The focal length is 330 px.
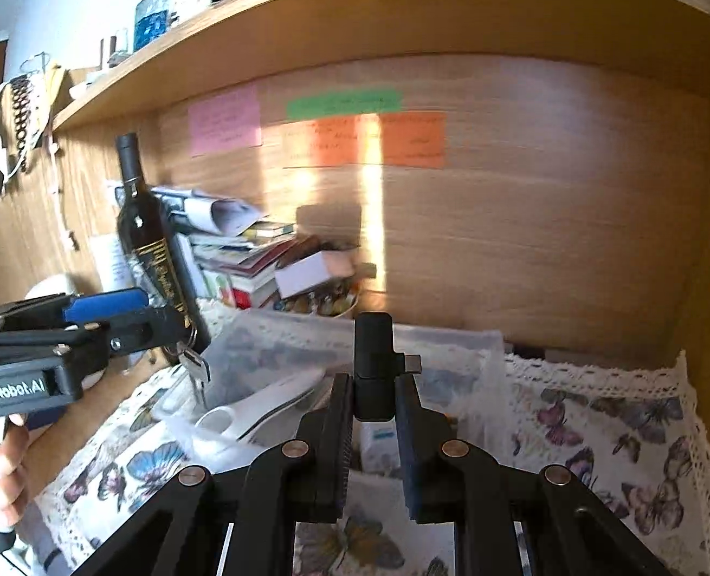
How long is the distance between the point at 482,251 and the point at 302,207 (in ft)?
0.770

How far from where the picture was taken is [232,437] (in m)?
0.239

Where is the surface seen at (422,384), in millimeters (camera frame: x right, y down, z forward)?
(68, 98, 323)

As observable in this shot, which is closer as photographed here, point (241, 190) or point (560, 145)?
point (560, 145)

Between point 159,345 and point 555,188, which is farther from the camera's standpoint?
point 555,188

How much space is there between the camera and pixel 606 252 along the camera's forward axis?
0.967 feet

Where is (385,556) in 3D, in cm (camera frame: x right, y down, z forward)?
(1.8, 18.0, 17.0)

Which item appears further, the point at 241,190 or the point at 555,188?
the point at 241,190

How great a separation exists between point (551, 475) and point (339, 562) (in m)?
0.187

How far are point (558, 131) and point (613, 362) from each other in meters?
0.266

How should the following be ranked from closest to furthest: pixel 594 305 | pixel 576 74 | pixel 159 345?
pixel 159 345 → pixel 576 74 → pixel 594 305

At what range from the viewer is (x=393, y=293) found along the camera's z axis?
43.3 centimetres

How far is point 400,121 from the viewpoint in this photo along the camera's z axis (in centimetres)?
33.3

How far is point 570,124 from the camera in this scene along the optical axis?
0.258 m

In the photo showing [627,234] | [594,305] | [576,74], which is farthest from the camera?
[594,305]

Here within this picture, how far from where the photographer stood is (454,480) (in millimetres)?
67

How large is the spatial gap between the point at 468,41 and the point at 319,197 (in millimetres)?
261

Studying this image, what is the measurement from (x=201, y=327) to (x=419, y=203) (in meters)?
0.310

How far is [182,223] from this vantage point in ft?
1.198

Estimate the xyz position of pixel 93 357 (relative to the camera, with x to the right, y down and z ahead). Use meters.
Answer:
(-0.105, 0.026, 0.101)

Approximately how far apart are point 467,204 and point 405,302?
0.153 m

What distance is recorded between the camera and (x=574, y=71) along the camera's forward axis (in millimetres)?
228

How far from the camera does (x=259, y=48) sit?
0.731 feet
